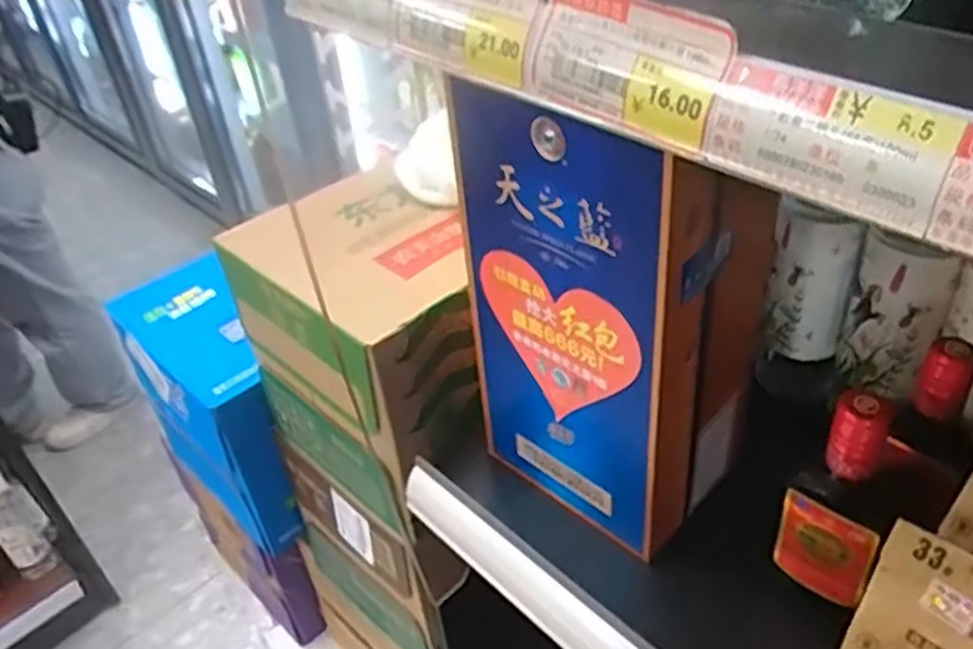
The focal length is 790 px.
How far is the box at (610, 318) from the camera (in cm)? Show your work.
Opposite edges: (450, 79), (647, 557)
True size ≈ 31.9 cm
Apparent size = √((647 - 450)² + (557 - 79)²) = 517 px
Distance = focal length × true size / apparent size = 790 × 31.9 / 517 = 48.7 cm
